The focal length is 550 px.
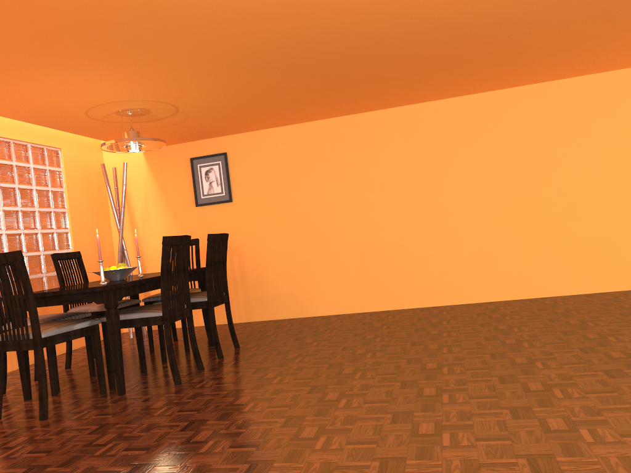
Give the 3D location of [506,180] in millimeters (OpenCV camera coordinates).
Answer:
(1553, -459, 4449)

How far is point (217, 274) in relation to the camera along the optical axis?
143 inches

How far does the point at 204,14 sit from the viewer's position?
2.37 m

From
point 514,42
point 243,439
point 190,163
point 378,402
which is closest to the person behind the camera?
point 243,439

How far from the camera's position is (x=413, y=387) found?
7.82 feet

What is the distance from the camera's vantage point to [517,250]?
175 inches

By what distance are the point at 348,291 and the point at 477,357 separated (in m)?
2.09

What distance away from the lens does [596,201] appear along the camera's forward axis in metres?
4.30

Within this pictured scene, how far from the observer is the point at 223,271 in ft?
12.3

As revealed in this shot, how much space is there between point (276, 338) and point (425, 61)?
2.16 meters

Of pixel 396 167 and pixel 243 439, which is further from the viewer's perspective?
pixel 396 167

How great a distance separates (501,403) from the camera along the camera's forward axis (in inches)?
80.6

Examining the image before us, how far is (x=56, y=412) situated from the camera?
104 inches

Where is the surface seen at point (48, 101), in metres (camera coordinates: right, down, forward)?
(-1.64, -0.82, 3.35)

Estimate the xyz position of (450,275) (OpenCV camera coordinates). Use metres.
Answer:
(1.13, 0.33, 4.57)

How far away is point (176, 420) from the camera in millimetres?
2307

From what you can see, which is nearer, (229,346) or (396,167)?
(229,346)

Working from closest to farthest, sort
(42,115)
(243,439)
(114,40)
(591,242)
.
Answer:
1. (243,439)
2. (114,40)
3. (42,115)
4. (591,242)

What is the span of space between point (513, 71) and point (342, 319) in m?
2.29

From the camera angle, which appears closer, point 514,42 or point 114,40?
point 114,40

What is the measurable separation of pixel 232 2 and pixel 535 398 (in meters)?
1.99

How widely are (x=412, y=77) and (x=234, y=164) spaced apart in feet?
6.27

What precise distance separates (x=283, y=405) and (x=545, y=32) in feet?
8.28
